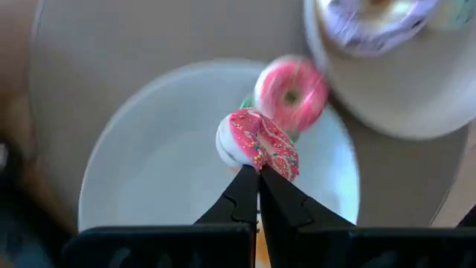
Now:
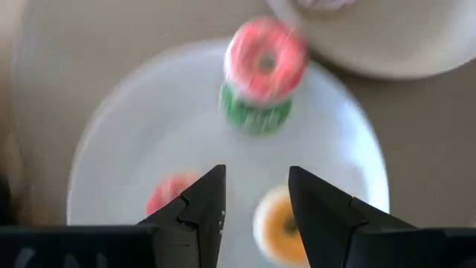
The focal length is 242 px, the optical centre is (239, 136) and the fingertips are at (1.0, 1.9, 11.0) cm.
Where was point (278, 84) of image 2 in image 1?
[298, 121]
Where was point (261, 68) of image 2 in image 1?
[285, 102]
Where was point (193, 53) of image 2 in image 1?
[223, 69]
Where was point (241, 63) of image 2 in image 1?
[270, 96]
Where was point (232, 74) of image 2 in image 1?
[261, 102]
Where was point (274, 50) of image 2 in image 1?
[302, 90]
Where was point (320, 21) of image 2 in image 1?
[342, 60]
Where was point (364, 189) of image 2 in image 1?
[339, 211]
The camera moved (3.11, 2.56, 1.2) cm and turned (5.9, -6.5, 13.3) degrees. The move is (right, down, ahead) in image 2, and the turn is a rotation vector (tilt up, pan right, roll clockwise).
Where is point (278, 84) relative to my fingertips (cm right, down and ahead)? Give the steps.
Same point in image 1: (298, 121)
Lens distortion: small
Without the rotation = (298, 121) rotated by (-5.9, 6.5, -13.3) degrees = (325, 129)
Shift in x = 325 - 278 = 47 px
Pixels from centre = 325 - 239 = 86 px
Depth = (focal length * move right - pixels from centre * move ahead) / shift = (242 * 3.11 - 86 * 1.2) / 47 = (752.62 - 103.2) / 47 = 649.42 / 47 = 13.8 cm
Right of the camera = (x - centre x) * depth / focal length = (278 - 239) * 13.8 / 242 = 2.2 cm
Down from the camera = (y - centre y) * depth / focal length = (84 - 136) * 13.8 / 242 = -3.0 cm
Offset = (right, down, depth) - fingertips = (2.2, -3.0, 13.8) - (1.0, 1.9, 11.0) = (1.2, -4.9, 2.8) cm
Between the fingers? no
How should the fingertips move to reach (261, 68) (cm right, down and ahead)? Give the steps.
Same point in image 1: (285, 102)
Lens distortion: small
Without the rotation = (285, 102) rotated by (-5.9, 6.5, -13.3) degrees = (307, 113)
Shift in x = 307 - 261 = 46 px
Pixels from centre = 307 - 239 = 68 px
Depth = (focal length * move right - pixels from centre * move ahead) / shift = (242 * 3.11 - 68 * 1.2) / 46 = (752.62 - 81.6) / 46 = 671.02 / 46 = 14.6 cm
Right of the camera = (x - centre x) * depth / focal length = (261 - 239) * 14.6 / 242 = 1.3 cm
Down from the camera = (y - centre y) * depth / focal length = (68 - 136) * 14.6 / 242 = -4.1 cm
Offset = (right, down, depth) - fingertips = (1.3, -4.1, 14.6) - (1.0, 1.9, 11.0) = (0.3, -6.0, 3.6) cm
Between the fingers? no
